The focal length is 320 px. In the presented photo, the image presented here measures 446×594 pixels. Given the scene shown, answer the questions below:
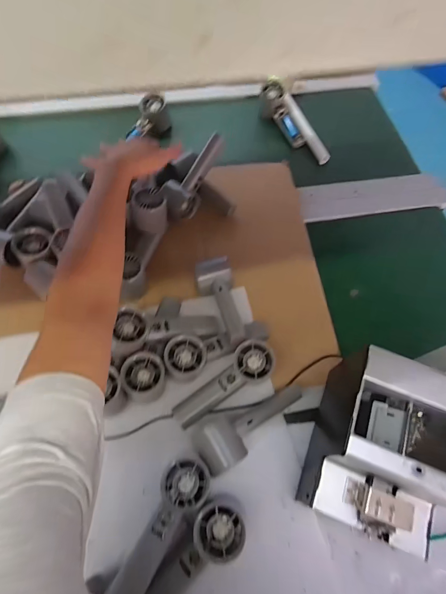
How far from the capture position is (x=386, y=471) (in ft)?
1.039

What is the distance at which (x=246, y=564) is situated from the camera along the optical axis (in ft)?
1.272

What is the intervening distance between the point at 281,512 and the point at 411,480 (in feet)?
0.563

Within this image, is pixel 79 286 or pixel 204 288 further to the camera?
pixel 204 288

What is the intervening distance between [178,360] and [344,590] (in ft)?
1.079

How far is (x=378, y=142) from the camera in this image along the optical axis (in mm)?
727

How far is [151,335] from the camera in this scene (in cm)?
45.1

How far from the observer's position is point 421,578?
15.30 inches

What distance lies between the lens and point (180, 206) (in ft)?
1.914

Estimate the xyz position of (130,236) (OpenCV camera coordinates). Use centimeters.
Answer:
(-16.0, -10.4, 56.3)

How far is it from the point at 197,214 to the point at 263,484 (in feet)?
1.475

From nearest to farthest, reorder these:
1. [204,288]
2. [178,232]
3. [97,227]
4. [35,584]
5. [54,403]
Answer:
1. [35,584]
2. [54,403]
3. [97,227]
4. [204,288]
5. [178,232]

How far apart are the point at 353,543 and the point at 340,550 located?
0.021m

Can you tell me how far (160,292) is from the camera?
0.560m

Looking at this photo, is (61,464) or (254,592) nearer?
(61,464)

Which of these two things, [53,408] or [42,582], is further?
[53,408]

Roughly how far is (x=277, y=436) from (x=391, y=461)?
0.164 m

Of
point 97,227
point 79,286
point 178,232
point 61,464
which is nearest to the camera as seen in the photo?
point 61,464

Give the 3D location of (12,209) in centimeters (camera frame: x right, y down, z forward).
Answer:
(-37.4, -15.5, 57.6)

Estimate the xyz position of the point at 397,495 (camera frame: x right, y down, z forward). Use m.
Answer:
(0.192, 0.220, 0.359)

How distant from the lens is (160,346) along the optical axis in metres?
0.470

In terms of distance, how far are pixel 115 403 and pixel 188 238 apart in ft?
1.006

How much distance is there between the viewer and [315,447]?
442 mm
